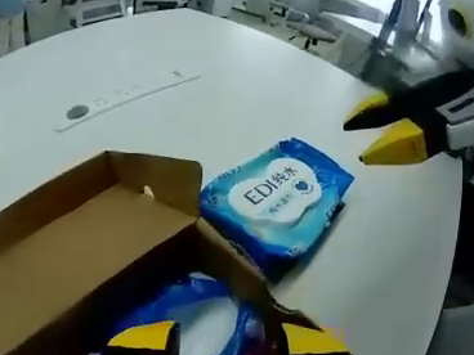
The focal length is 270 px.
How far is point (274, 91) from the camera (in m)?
0.508
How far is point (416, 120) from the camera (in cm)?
14.8
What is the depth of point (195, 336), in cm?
16.9
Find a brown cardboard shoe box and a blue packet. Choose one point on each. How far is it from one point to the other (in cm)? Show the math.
Brown cardboard shoe box: at (80, 247), depth ≈ 18.7 cm
Blue packet: at (274, 205), depth ≈ 26.5 cm
Gap in the image plane ≈ 16.4 cm
Depth gap = 26.5 − 18.7 = 7.8 cm
Distance = √(gap in the image plane² + depth gap²) = √(16.4² + 7.8²) = 18.2 cm
